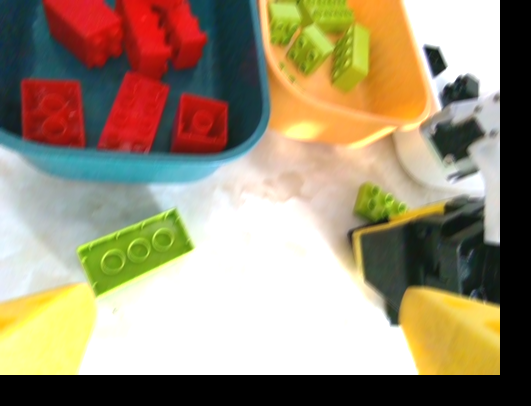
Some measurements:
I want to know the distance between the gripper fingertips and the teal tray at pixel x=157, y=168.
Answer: 10.1 cm.
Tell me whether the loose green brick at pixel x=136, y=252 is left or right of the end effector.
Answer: Left.
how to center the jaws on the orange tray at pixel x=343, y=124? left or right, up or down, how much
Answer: 7.6 cm to the right / 1.3 cm up.
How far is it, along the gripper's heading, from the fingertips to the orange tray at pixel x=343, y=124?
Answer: 17.0 cm.
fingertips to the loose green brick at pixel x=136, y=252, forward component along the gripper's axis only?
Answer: 8.4 cm.
